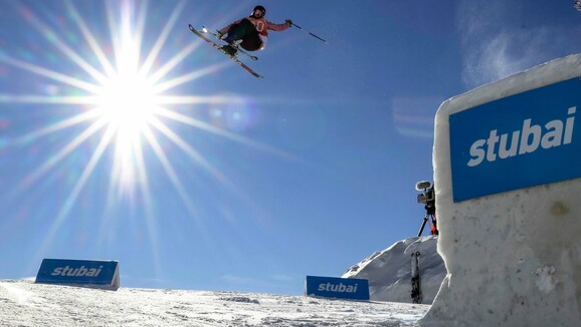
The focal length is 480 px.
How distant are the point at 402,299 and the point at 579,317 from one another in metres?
27.5

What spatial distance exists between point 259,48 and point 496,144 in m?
10.0

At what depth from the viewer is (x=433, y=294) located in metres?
26.2

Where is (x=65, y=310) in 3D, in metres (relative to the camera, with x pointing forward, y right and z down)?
(4.48, -2.07, 1.36)

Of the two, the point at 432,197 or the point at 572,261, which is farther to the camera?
the point at 432,197

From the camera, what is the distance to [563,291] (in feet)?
12.9

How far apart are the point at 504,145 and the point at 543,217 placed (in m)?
0.81

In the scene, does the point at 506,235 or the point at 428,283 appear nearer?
the point at 506,235

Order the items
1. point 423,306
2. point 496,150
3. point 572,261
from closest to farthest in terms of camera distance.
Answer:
point 572,261, point 496,150, point 423,306

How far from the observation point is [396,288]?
3098cm

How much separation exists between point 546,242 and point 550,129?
1041 mm

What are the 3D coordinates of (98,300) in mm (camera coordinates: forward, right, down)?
(5690, -2258, 1609)

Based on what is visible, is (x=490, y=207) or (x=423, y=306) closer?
(x=490, y=207)

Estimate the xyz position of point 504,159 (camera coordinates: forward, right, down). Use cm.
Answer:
(464, 209, -3)

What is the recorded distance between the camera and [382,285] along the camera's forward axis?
32.4 m

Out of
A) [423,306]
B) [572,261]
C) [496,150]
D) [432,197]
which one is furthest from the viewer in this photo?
[432,197]

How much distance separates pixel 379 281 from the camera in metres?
33.2

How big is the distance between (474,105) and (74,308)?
4.52 meters

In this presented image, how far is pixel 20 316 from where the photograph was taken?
12.4 ft

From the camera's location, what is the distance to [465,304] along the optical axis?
4487mm

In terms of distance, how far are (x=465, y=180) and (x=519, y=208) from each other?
64cm

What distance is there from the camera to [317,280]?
15.8 m

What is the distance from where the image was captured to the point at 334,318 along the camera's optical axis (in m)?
4.86
